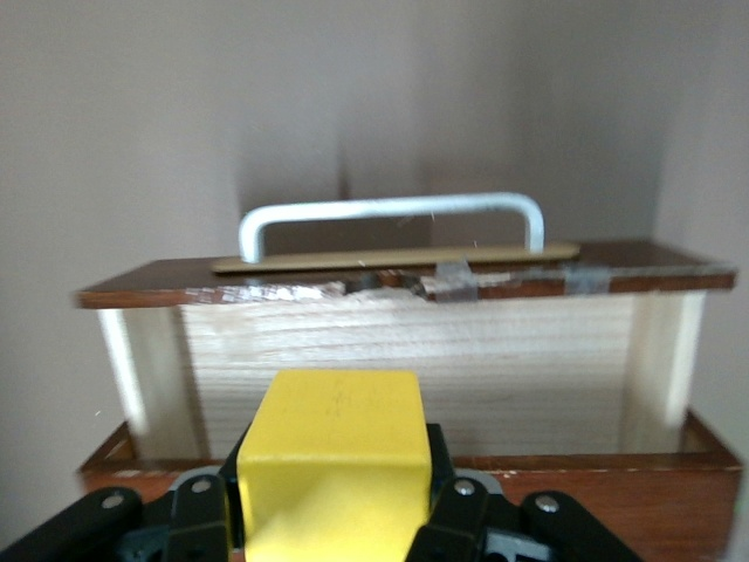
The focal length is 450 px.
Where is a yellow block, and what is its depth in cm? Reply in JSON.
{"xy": [335, 470], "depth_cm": 11.3}
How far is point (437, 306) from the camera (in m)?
0.296
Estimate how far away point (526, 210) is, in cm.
23.2
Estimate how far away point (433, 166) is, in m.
0.383
